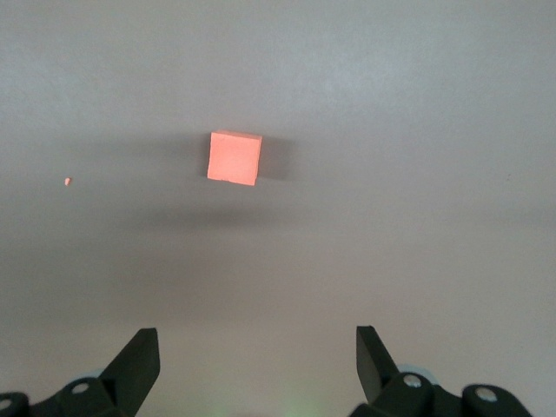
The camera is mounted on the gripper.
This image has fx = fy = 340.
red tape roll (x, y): can't see any red tape roll
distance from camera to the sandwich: not in this picture
